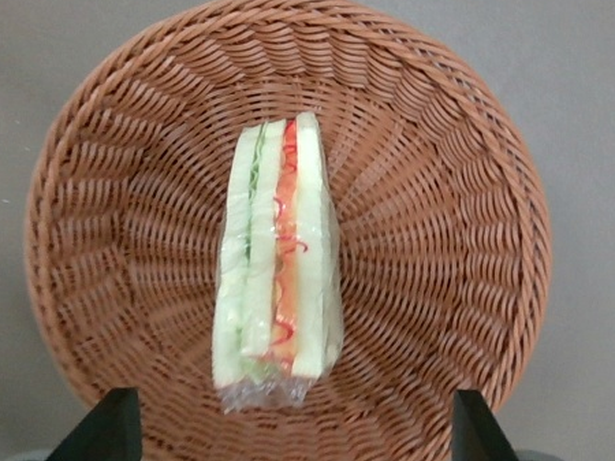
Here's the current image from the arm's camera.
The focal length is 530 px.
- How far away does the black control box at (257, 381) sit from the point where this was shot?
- No black control box in view
- What's the depth of the basket at (458, 233) in this frame?
- 0.323m
- Find a sandwich. Give the pixel, then the depth in meters.
- (276, 261), 0.248m
- Which is farther from the spot the photo was taken from, the spot at pixel (249, 144) or the spot at pixel (552, 370)?
- The spot at pixel (552, 370)
